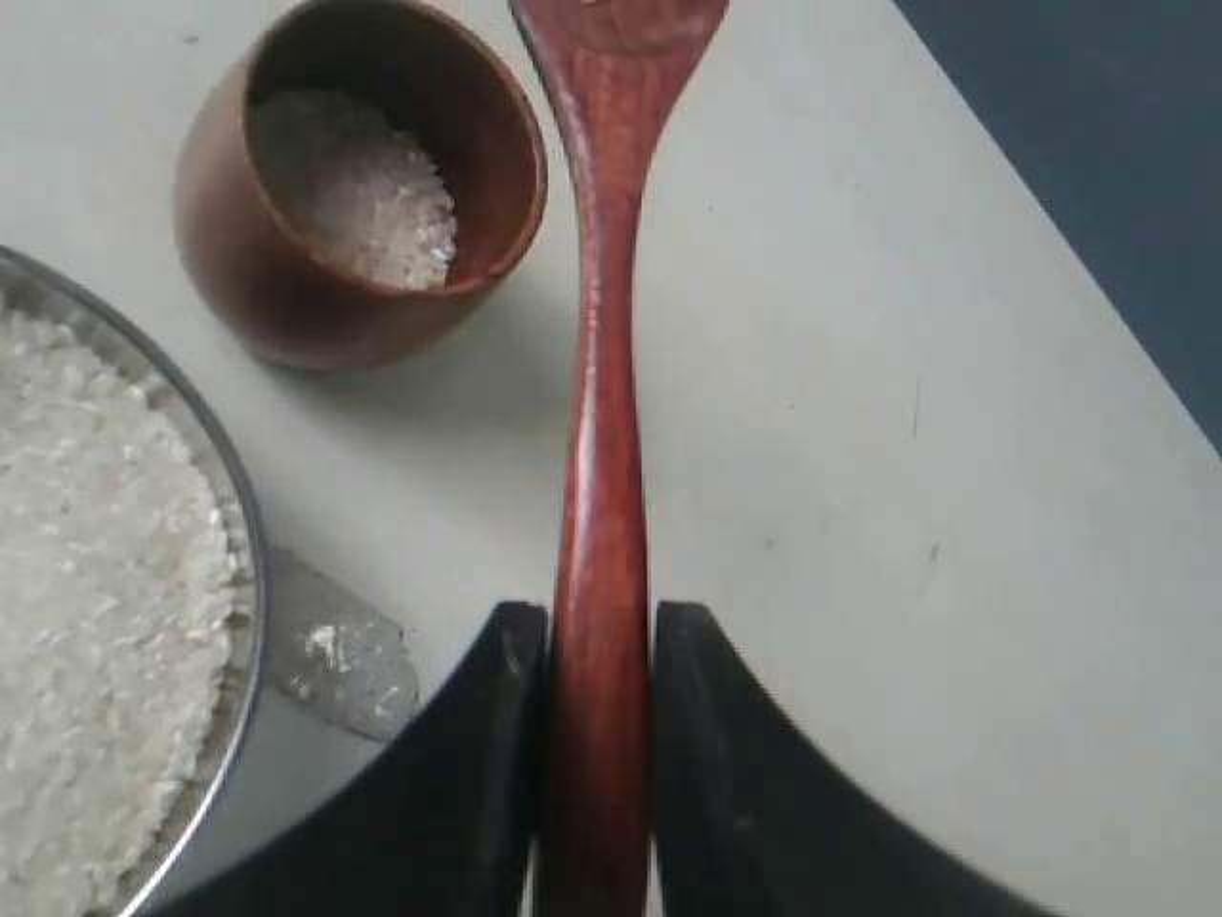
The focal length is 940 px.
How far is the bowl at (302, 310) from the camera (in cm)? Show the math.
Real span ≈ 8.5 cm
Opposite edges: (221, 319), (490, 50)
Apparent span = √((490 − 221)² + (319 − 50)²) = 380 px
Distance = focal length × real span ÷ apparent span = 940 × 8.5 ÷ 380 = 21.0 cm
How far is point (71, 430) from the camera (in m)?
0.18
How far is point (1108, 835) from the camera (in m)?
0.40
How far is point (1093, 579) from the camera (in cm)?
42.1
